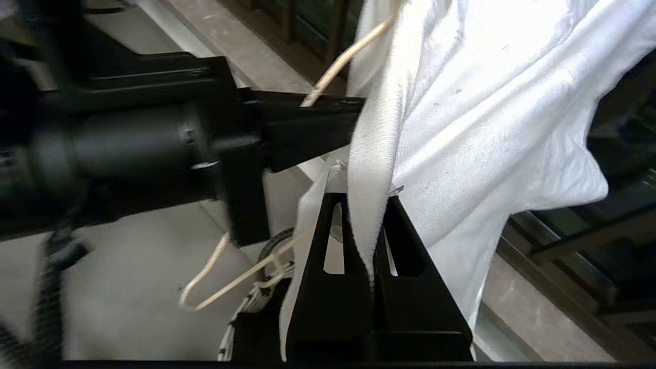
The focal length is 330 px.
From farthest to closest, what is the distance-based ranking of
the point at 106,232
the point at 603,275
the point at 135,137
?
the point at 106,232 > the point at 603,275 > the point at 135,137

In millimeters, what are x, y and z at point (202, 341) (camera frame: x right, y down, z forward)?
(-281, 349, 733)

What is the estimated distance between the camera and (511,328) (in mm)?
571

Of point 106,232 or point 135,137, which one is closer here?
point 135,137

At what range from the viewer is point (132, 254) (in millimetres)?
799

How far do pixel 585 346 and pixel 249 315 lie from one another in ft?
1.869

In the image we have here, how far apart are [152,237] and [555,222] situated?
87.6cm

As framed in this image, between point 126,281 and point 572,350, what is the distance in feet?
3.018

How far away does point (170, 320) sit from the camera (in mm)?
747

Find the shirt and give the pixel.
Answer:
[462, 128]

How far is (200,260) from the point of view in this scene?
2.637 ft

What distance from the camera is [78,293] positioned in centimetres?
75.7

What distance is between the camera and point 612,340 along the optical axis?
1.725ft

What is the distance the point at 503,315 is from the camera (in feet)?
1.899

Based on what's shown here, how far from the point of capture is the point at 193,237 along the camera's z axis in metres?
0.826

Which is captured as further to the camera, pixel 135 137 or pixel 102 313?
pixel 102 313

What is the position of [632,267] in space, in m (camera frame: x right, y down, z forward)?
(0.521, 0.143, 0.562)

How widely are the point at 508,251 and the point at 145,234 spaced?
809 millimetres
